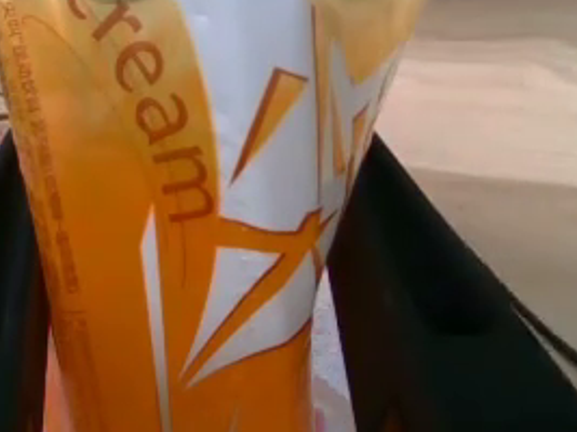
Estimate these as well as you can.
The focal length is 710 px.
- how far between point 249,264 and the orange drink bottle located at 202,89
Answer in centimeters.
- about 2.3 cm
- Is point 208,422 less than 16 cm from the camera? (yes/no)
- yes
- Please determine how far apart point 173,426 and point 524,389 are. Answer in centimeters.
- about 4.4 cm
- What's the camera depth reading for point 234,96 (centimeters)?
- about 7.4 cm
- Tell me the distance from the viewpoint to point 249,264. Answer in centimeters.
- about 8.5 cm
